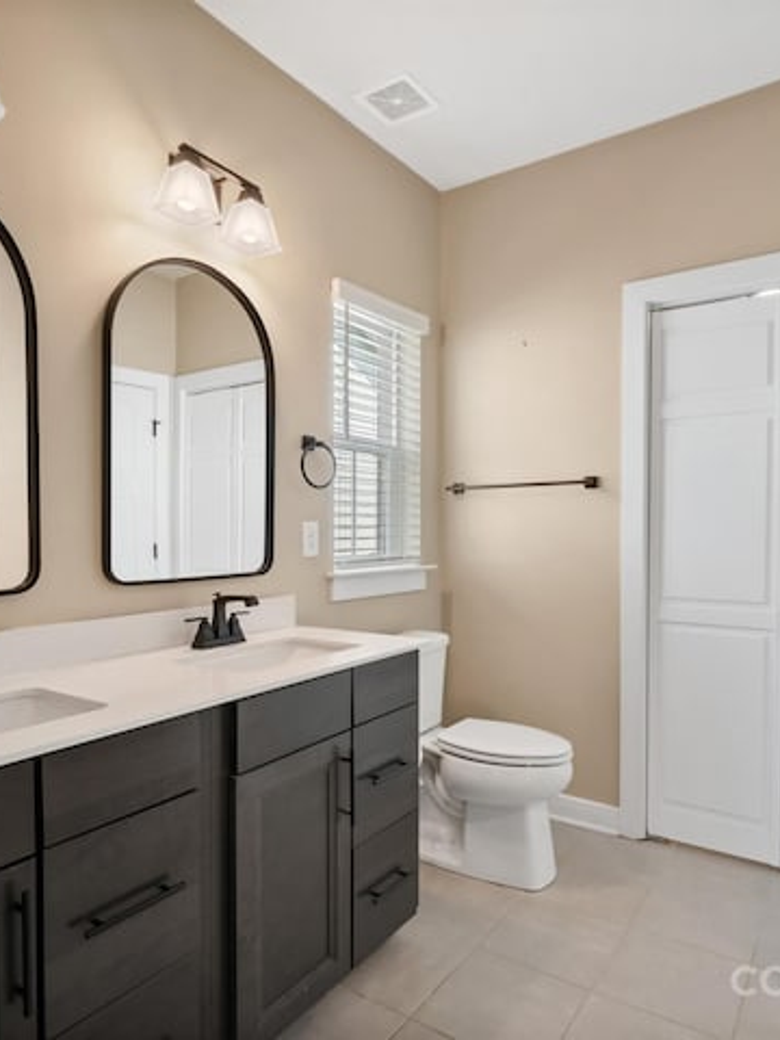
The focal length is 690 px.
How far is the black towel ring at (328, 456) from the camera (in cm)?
238.1
